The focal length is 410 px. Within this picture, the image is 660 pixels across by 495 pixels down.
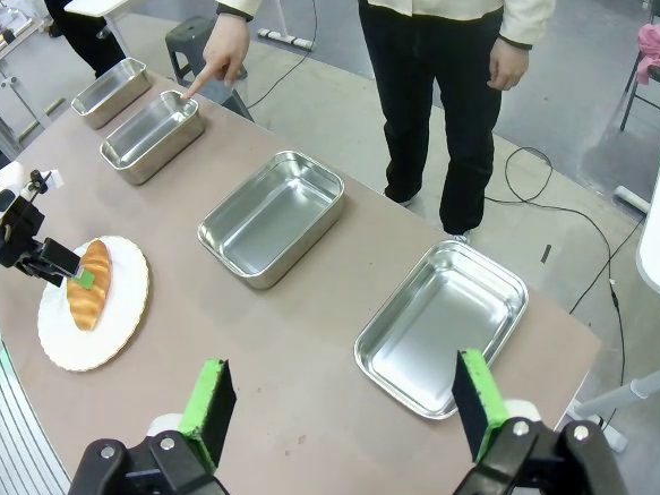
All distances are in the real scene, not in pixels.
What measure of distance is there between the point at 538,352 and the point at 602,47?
2.688m

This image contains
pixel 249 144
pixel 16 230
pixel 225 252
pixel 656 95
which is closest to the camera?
pixel 16 230

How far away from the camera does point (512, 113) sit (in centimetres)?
183.5

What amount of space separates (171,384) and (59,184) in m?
0.314

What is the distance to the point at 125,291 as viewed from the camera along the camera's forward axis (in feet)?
1.791

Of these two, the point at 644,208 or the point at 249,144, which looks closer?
the point at 249,144

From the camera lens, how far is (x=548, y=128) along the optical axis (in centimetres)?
175.2

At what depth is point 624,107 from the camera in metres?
1.764

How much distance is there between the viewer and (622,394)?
2.638 ft

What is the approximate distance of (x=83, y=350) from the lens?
1.653 feet

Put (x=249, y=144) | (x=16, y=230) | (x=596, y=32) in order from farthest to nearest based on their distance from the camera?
(x=596, y=32) → (x=249, y=144) → (x=16, y=230)

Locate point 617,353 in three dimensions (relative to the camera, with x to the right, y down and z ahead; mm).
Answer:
(1036, 377, 1180)

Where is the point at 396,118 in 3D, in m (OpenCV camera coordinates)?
(0.195, -0.375, 1.139)

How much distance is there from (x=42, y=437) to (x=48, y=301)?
298mm

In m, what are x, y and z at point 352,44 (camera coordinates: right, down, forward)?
(0.144, -1.253, 2.319)

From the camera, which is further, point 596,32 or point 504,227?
point 596,32

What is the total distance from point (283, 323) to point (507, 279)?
0.272 metres

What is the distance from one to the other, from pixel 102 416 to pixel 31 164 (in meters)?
0.669

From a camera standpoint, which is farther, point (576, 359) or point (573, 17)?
point (573, 17)

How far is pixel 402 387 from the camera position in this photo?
1.426ft

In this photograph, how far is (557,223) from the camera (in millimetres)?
1488

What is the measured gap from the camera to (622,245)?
1382 mm

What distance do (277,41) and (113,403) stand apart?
2.526 meters
